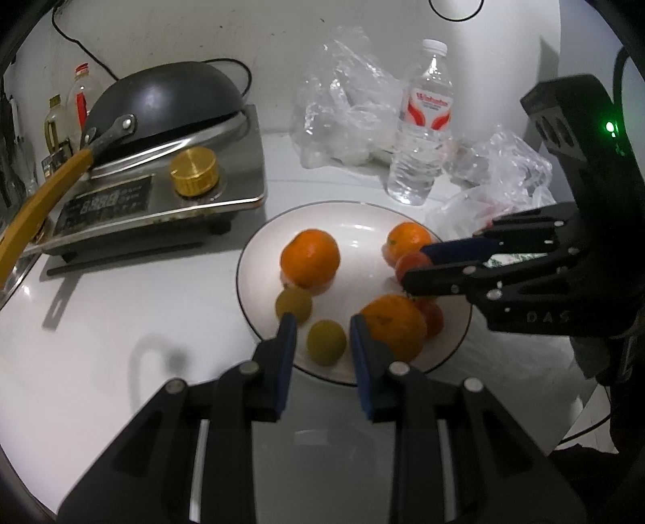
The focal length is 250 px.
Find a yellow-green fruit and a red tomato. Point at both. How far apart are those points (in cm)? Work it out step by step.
Yellow-green fruit: at (294, 301), depth ≈ 15.3 cm
Red tomato: at (410, 260), depth ≈ 16.2 cm
Offset across the image ≈ 8.2 cm
Depth offset = 16.2 - 15.3 = 0.9 cm
Straight-line distance = √(offset across the image² + depth offset²) = √(8.2² + 0.9²) = 8.2 cm
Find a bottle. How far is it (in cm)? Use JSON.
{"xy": [426, 106], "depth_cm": 22.3}
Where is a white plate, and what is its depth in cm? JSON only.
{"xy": [359, 228], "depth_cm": 23.5}
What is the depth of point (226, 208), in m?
0.17
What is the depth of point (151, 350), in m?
0.14
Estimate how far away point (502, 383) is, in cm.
13.4
